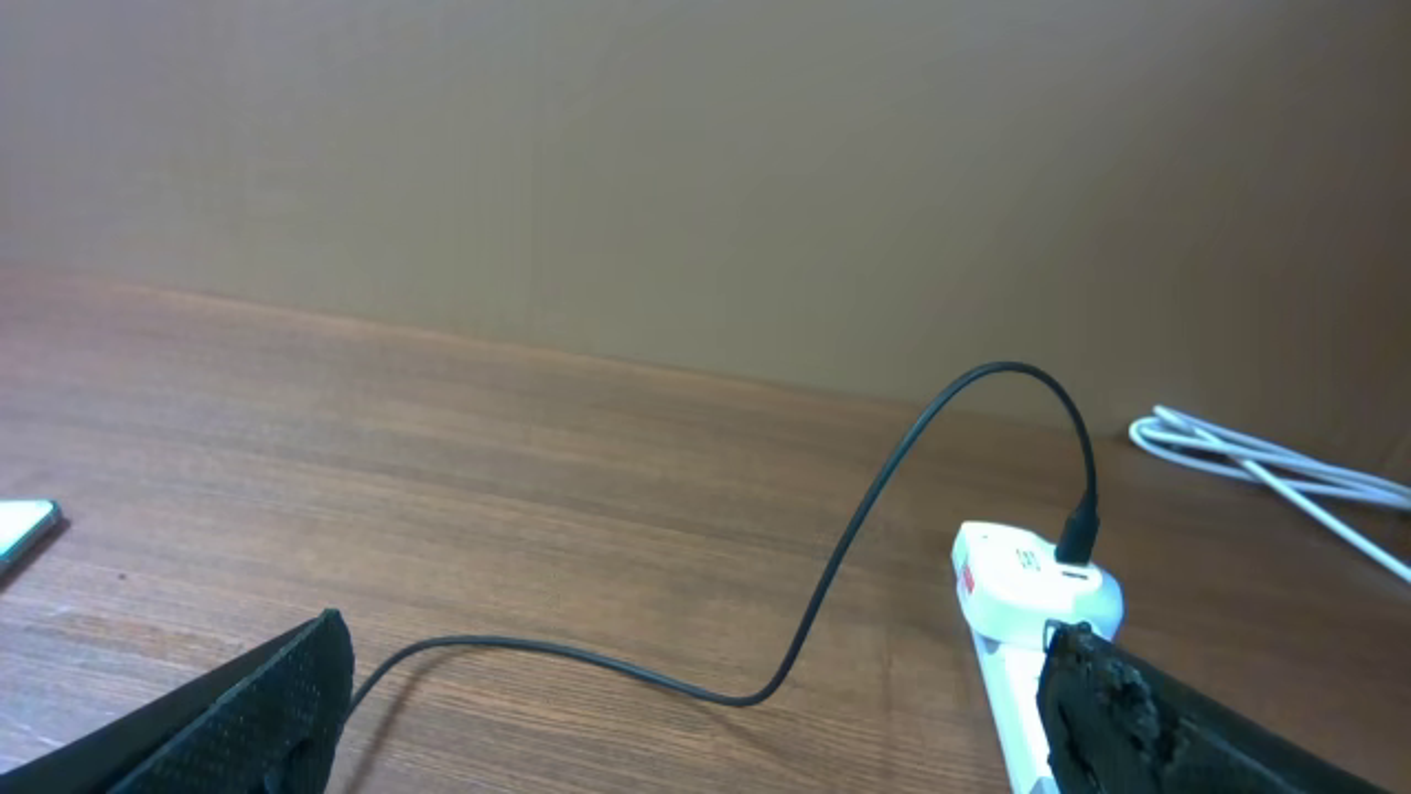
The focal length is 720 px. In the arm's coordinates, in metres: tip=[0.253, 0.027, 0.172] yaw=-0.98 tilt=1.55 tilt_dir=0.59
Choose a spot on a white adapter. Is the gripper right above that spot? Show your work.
White adapter: at (1021, 592)
Where the gripper would land: below the picture
Error right in the picture ≈ 0.162 m
Error up in the picture ≈ 0.182 m
Picture right, in the arm's axes = (cos(yaw), sin(yaw)) = (cos(-0.98), sin(-0.98)) = (0.557, -0.830)
Picture up, in the arm's axes = (-sin(yaw), cos(yaw)) = (0.830, 0.557)
Move = error right * picture right + error up * picture up = 0.162 * (0.557, -0.830) + 0.182 * (0.830, 0.557) = (0.241, -0.033) m
Target = tip + move = (0.253, 0.027) + (0.241, -0.033) = (0.494, -0.006) m
Distance to move = sqrt(0.241^2 + (-0.033)^2) = 0.243 m
Lined up (within 0.02 m)? 0.243 >= 0.02, so no
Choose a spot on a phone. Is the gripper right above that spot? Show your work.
Phone: at (40, 517)
Where the gripper would land: below the picture
Error right in the picture ≈ -0.313 m
Error up in the picture ≈ 0.222 m
Picture right, in the arm's axes = (cos(yaw), sin(yaw)) = (cos(-0.98), sin(-0.98)) = (0.557, -0.830)
Picture up, in the arm's axes = (-sin(yaw), cos(yaw)) = (0.830, 0.557)
Move = error right * picture right + error up * picture up = -0.313 * (0.557, -0.830) + 0.222 * (0.830, 0.557) = (0.010, 0.383) m
Target = tip + move = (0.253, 0.027) + (0.010, 0.383) = (0.263, 0.410) m
Distance to move = sqrt(0.010^2 + 0.383^2) = 0.383 m
Lined up (within 0.02 m)? 0.383 >= 0.02, so no
